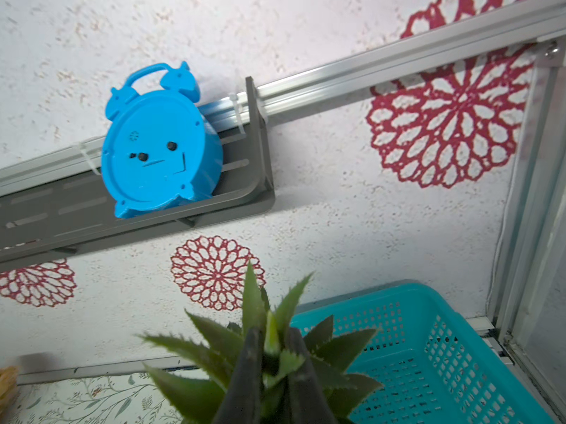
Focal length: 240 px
Operator: What distance is the spot at pixel (214,59) from the camera at?
1) 49.9cm
2) 25.8cm
3) 13.4cm
Robot: 2
Operator: Looking at this photo, what's the depth of the spot at pixel (236,47)?
1) 25.3cm
2) 6.3cm
3) 10.0cm
4) 15.9cm
Robot: 1
Operator: The spot at pixel (300,32) is how far from the camera?
1) 49.0cm
2) 24.8cm
Robot: 2
Operator: distance from the spot at pixel (236,47) to the spot at pixel (214,59)?
1) 1.3cm
2) 0.6cm
3) 2.7cm
4) 5.8cm
Robot: 3
Operator: How far does the spot at pixel (236,71) lie from the point of view of this shot?
1) 26.5cm
2) 17.0cm
3) 11.0cm
Robot: 1
Operator: Please tell me the depth of the spot at pixel (118,136) as seen from the camera.
1) 10.7cm
2) 44.8cm
3) 21.9cm
Robot: 3
Operator: Which has the larger distance to the camera, the spot at pixel (72,133) or the spot at pixel (40,305)?
1) the spot at pixel (72,133)
2) the spot at pixel (40,305)
Robot: 2
